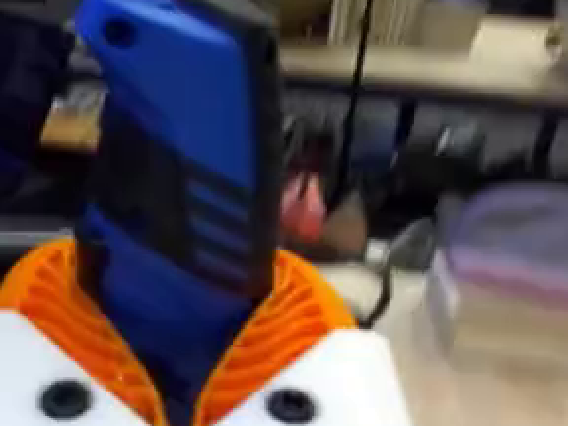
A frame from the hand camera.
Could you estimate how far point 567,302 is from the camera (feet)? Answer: 2.6
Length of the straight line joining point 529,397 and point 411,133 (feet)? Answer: 8.6
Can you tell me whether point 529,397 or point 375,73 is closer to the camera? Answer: point 529,397
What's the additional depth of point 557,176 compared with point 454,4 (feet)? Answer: 1.1
